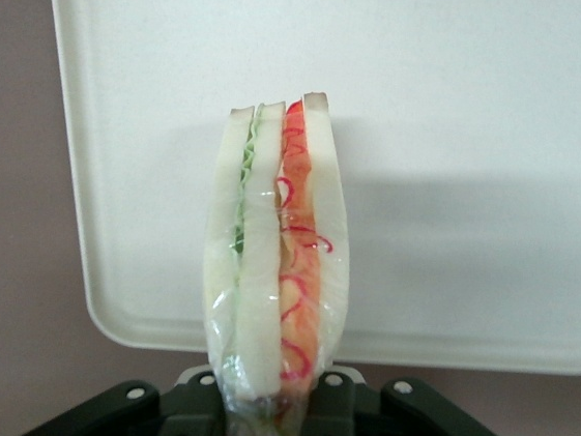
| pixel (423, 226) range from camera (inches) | 10.3 |
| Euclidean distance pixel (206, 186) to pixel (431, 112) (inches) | 5.9 |
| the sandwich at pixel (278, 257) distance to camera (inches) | 4.8 |
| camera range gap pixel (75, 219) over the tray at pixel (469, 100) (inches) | 1.7 |
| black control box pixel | no black control box in view |
